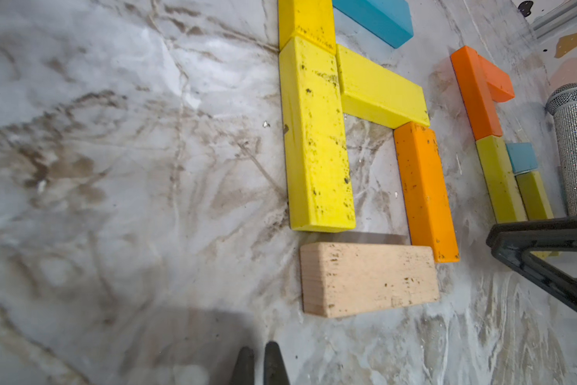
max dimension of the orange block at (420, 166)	8.6 cm
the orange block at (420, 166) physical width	3.0 cm
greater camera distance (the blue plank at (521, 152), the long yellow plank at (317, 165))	The blue plank
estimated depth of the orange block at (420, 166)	16.7 cm
